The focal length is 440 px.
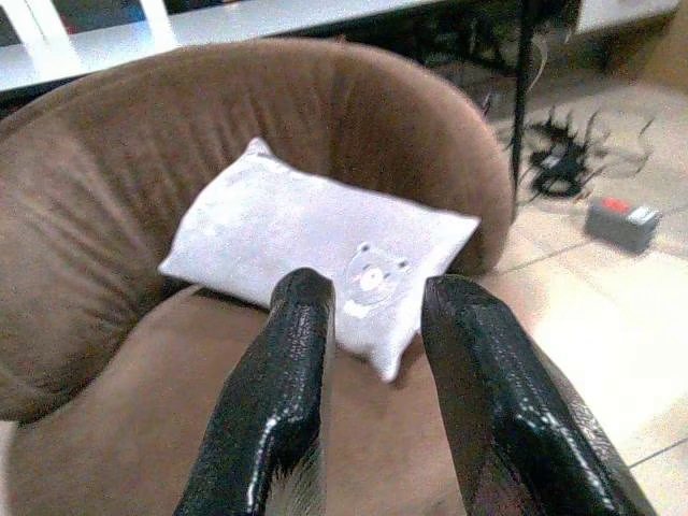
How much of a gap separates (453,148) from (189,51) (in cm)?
47.5

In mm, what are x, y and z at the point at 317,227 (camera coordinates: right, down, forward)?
(-34, -34, 554)

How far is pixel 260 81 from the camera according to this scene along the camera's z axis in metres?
0.726

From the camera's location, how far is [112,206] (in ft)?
2.192

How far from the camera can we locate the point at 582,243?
119.6cm

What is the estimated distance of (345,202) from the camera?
57.8 cm

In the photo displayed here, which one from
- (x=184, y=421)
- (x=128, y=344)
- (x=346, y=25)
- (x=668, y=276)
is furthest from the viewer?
(x=668, y=276)

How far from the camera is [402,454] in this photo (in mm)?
448

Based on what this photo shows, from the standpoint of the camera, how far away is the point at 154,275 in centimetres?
71.6

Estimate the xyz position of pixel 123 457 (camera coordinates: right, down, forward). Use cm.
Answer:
(-24.3, 22.3, 47.7)

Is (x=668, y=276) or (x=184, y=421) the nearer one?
(x=184, y=421)

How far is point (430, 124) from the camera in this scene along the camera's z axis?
632 millimetres

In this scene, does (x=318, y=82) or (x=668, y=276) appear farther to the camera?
(x=668, y=276)

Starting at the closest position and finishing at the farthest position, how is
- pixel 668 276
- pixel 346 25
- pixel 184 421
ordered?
pixel 184 421 < pixel 346 25 < pixel 668 276

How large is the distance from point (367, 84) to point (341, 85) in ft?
0.151

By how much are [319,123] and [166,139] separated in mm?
249

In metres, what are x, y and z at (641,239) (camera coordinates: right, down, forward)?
(0.757, -0.039, 1.107)

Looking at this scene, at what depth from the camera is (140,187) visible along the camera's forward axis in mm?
687

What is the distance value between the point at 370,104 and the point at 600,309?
0.741 meters

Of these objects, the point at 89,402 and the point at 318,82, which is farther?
the point at 318,82

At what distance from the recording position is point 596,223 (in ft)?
3.920

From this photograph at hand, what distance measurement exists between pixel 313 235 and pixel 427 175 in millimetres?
201

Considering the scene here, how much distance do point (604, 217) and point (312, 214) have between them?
3.129ft
